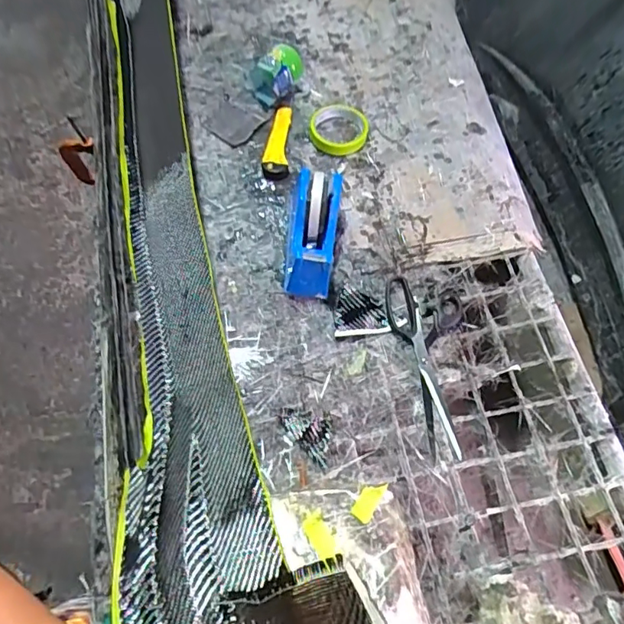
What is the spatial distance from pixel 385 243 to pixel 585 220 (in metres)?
0.975

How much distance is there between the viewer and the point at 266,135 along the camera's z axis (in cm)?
81.1

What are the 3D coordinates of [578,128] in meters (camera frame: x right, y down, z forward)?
(0.759, -0.522, 1.479)

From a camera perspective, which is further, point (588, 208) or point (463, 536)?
point (588, 208)

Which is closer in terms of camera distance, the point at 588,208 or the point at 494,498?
the point at 494,498

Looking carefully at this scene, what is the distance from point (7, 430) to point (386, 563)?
1259mm

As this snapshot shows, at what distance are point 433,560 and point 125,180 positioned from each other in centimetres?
62.3

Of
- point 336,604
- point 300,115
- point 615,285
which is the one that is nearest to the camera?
point 336,604

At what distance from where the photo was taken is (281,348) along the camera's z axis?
0.668 meters

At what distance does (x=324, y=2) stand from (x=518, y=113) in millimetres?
953

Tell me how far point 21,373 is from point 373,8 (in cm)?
130.0

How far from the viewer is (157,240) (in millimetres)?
689

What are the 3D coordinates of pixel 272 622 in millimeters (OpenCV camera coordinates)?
(-31, 247, 413)

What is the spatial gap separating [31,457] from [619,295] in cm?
158.9

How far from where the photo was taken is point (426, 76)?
0.884 metres

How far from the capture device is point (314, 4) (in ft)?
3.141

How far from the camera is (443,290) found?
0.718 meters

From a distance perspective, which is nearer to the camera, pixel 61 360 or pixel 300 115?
pixel 300 115

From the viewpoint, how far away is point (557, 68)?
1485 millimetres

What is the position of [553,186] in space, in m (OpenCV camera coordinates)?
(0.708, -0.369, 1.523)

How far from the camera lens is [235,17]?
925mm

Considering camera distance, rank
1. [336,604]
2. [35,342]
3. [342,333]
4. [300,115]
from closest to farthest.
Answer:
[336,604]
[342,333]
[300,115]
[35,342]

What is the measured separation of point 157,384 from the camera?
0.606m
